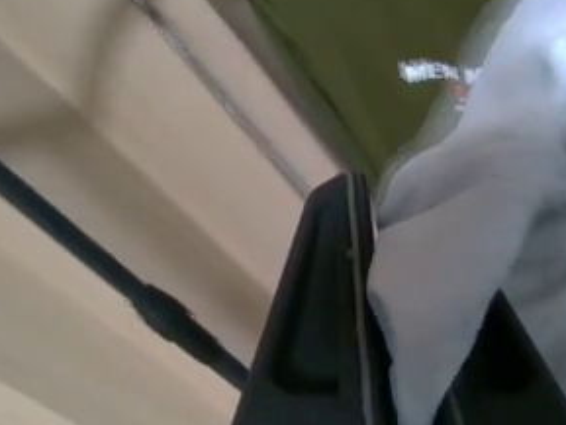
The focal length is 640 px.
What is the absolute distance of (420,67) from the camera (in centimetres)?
67.8

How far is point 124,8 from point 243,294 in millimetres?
394

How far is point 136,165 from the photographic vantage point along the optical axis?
0.72m

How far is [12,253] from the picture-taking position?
2.369 ft

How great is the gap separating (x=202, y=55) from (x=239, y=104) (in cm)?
7.1

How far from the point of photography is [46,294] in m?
0.76

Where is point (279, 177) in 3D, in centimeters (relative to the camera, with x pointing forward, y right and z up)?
(78.4, -0.2, 4.3)

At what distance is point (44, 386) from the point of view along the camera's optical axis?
0.82 metres

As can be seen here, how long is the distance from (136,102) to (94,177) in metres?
0.09

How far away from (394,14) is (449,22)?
0.06m

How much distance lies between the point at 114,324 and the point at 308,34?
428mm

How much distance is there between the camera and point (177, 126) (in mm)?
710

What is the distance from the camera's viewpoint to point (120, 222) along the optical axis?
28.55 inches

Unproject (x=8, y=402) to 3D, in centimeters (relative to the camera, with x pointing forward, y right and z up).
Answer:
(81.4, -34.0, -23.8)

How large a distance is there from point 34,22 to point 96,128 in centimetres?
11.8

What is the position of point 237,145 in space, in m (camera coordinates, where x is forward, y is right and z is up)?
(0.743, -0.049, 0.076)

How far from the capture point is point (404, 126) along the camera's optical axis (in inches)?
30.16

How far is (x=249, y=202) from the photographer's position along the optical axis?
0.79 meters
